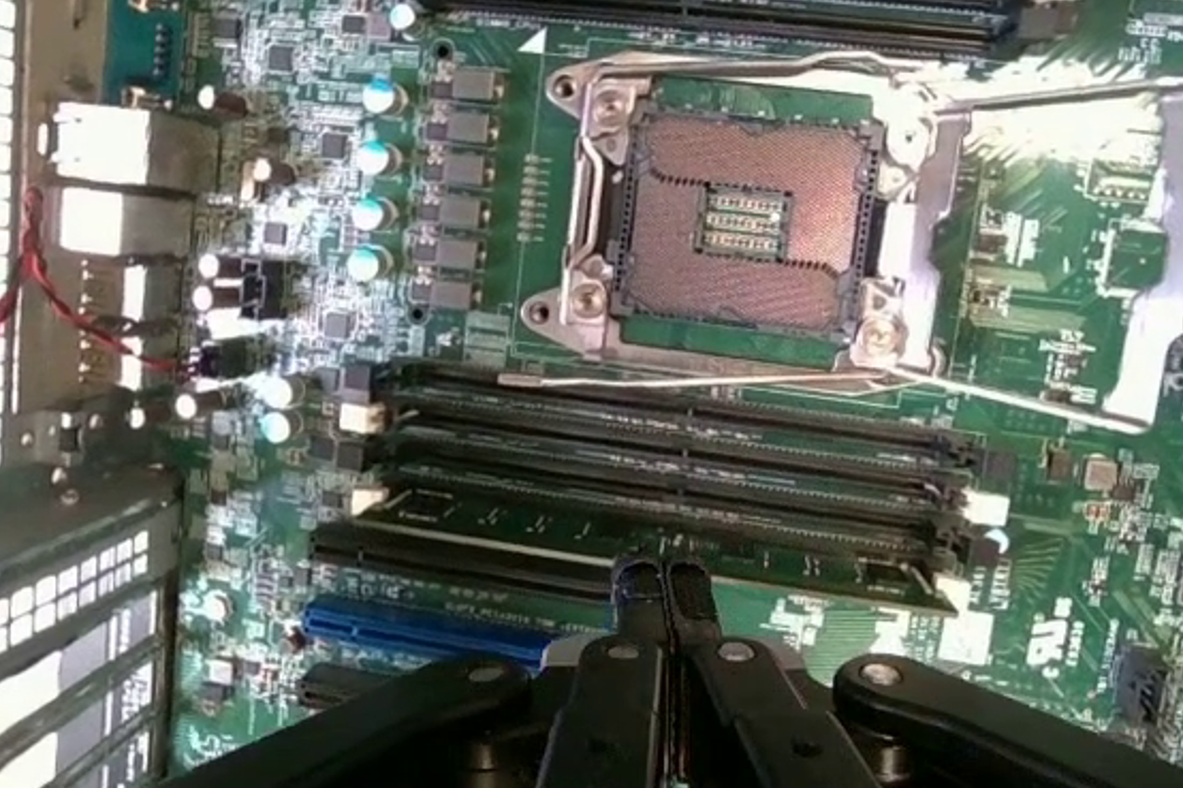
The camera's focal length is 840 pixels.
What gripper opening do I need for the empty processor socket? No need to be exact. about 6 centimeters
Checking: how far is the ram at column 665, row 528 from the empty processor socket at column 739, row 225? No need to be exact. about 8 centimeters
